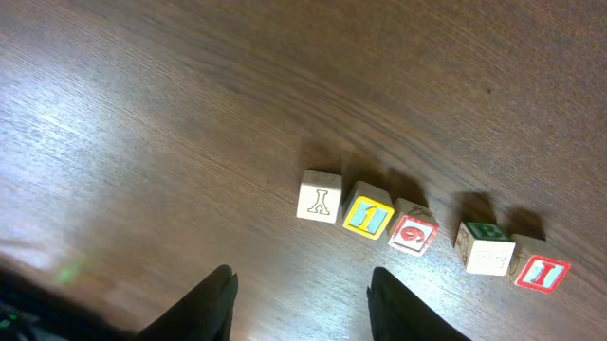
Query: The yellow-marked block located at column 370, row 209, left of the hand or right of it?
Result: right
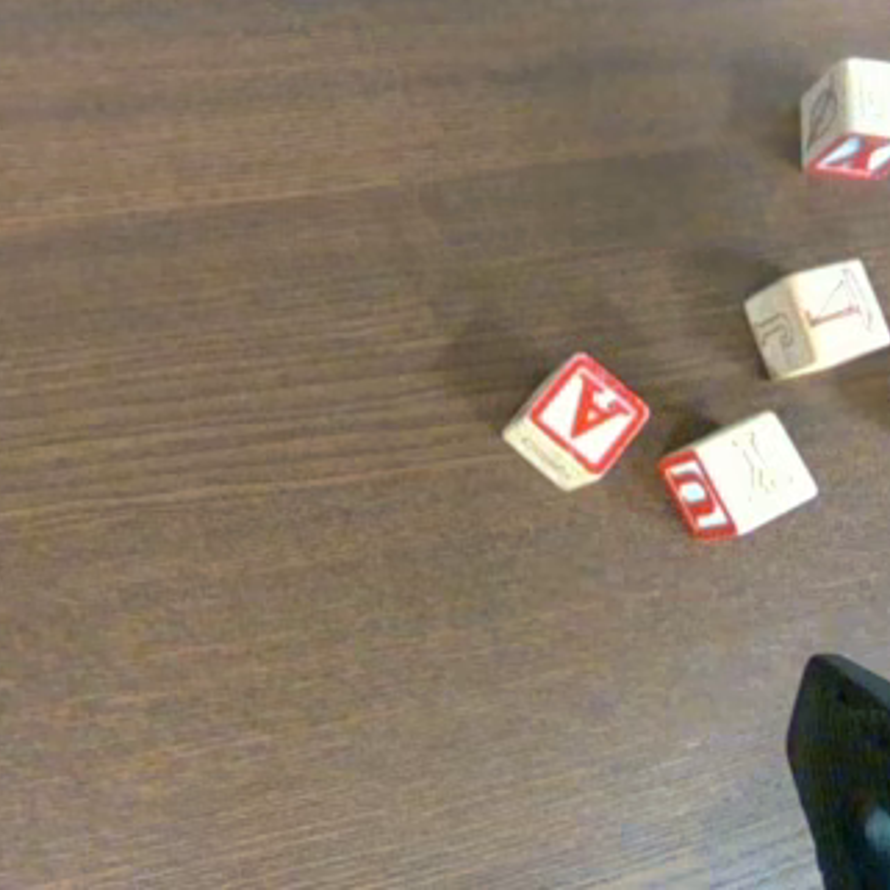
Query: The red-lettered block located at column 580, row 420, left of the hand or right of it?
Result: right
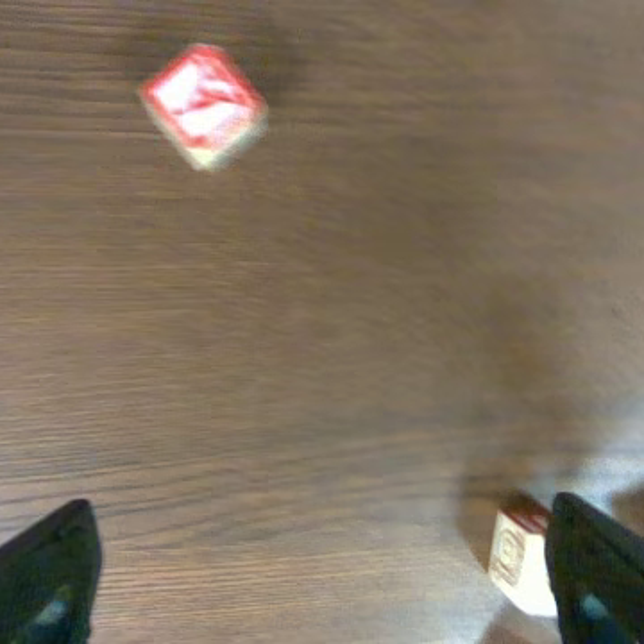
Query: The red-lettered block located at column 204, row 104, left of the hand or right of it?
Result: left
